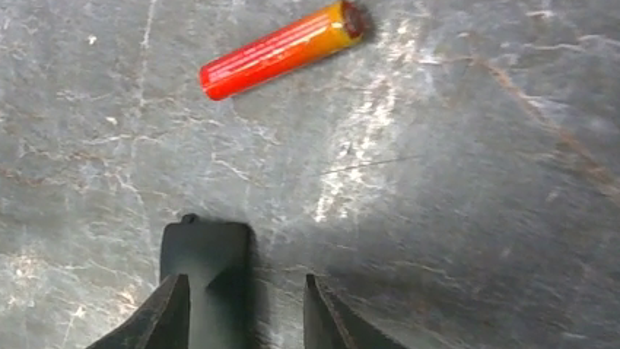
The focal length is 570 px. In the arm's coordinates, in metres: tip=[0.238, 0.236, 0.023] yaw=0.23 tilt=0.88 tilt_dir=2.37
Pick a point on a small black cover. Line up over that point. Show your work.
Small black cover: at (212, 304)
Spot straight below the gripper: (270, 276)
Offset right in the picture ≈ -0.013 m
Offset up in the picture ≈ -0.008 m
Picture right, in the arm's axes = (cos(yaw), sin(yaw)) = (cos(0.23), sin(0.23)) = (0.974, 0.228)
Picture up, in the arm's axes = (-sin(yaw), cos(yaw)) = (-0.228, 0.974)
Move = offset right * picture right + offset up * picture up = -0.013 * (0.974, 0.228) + (-0.008) * (-0.228, 0.974) = (-0.011, -0.011) m
Goal = tip + move = (0.238, 0.236) + (-0.011, -0.011) = (0.227, 0.225) m
Length of the move = sqrt((-0.011)^2 + (-0.011)^2) = 0.016 m
Already lined up (within 0.02 m)? 0.016 < 0.02, so yes
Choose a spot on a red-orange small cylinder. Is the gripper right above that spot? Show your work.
Red-orange small cylinder: at (277, 50)
Spot straight below the gripper: (270, 276)
Offset right in the picture ≈ 0.009 m
Offset up in the picture ≈ 0.060 m
Picture right, in the arm's axes = (cos(yaw), sin(yaw)) = (cos(0.23), sin(0.23)) = (0.974, 0.228)
Picture up, in the arm's axes = (-sin(yaw), cos(yaw)) = (-0.228, 0.974)
Move = offset right * picture right + offset up * picture up = 0.009 * (0.974, 0.228) + 0.060 * (-0.228, 0.974) = (-0.005, 0.060) m
Goal = tip + move = (0.238, 0.236) + (-0.005, 0.060) = (0.233, 0.296) m
Length of the move = sqrt((-0.005)^2 + 0.060^2) = 0.060 m
Lined up (within 0.02 m)? 0.060 >= 0.02, so no
